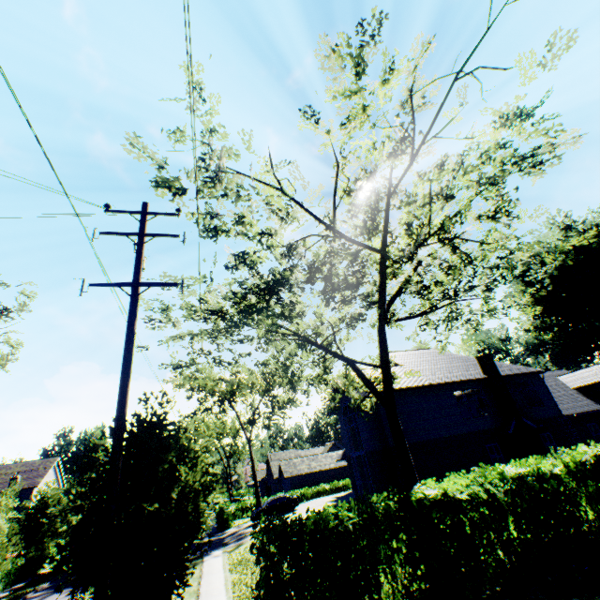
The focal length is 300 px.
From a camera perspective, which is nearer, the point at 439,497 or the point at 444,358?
the point at 439,497

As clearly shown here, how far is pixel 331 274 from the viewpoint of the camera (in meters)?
12.2

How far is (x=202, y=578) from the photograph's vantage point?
15.9m

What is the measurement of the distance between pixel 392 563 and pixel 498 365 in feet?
76.0

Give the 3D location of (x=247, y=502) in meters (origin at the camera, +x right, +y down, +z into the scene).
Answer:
(-6.82, 26.62, 39.34)

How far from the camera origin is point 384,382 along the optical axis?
1141cm

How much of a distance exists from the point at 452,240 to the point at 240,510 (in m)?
42.3

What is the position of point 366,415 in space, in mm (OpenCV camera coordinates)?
(4413, 7731, 20031)

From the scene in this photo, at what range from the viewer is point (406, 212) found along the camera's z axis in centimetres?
927

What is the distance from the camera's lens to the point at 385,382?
11.4 meters

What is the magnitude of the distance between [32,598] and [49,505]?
6.08 metres

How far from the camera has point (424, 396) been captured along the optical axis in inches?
834

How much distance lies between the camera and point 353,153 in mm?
9094

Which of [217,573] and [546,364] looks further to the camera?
[546,364]

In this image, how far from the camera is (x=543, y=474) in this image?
9.95 metres

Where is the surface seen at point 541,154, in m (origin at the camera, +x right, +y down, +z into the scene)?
(7.80, -4.71, 9.70)

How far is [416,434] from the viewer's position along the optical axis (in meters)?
19.6

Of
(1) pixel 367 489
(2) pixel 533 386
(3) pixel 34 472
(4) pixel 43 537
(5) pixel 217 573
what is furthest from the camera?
(3) pixel 34 472

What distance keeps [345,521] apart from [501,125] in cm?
1279

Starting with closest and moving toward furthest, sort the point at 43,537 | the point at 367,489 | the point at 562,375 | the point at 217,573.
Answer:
the point at 43,537 → the point at 217,573 → the point at 367,489 → the point at 562,375

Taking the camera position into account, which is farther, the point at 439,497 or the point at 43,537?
the point at 439,497

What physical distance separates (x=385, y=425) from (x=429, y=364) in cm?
850

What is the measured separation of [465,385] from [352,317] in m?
13.9
